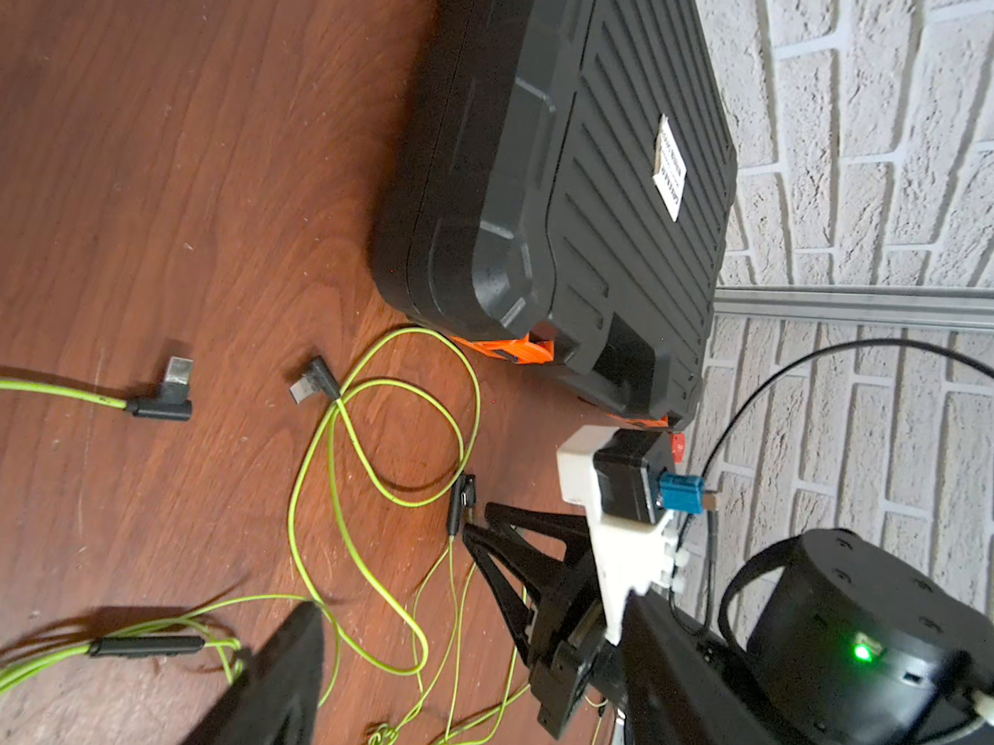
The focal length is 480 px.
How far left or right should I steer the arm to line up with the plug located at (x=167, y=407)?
Left by 4.3 inches
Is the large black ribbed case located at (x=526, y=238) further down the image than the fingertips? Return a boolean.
False
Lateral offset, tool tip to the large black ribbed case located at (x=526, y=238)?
Right by 0.8 inches
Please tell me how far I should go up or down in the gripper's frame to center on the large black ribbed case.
Up by 1.3 inches
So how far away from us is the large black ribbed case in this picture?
Approx. 7.8 inches
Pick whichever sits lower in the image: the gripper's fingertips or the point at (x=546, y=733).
The point at (x=546, y=733)
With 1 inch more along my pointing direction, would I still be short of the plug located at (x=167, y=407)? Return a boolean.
True
